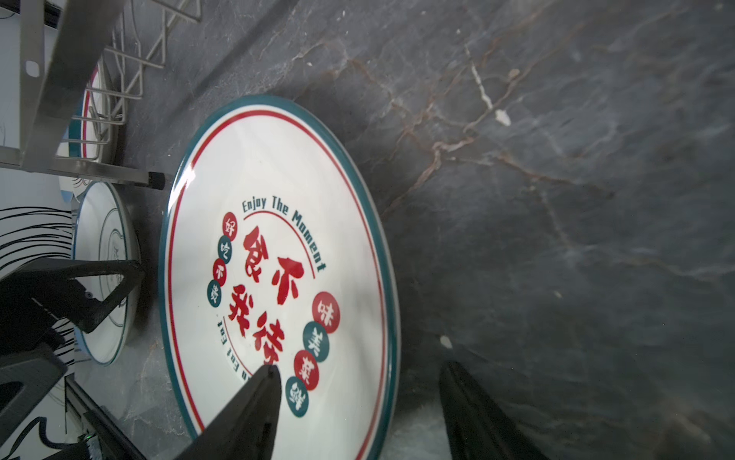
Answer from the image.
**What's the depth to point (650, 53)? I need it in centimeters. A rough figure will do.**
7 centimeters

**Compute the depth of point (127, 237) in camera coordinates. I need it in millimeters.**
248 millimeters

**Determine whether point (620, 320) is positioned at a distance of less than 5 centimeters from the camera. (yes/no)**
No

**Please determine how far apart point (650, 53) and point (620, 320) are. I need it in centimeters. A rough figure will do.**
7 centimeters

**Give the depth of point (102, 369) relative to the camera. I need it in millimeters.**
385 millimeters

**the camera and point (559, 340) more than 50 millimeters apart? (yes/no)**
Yes

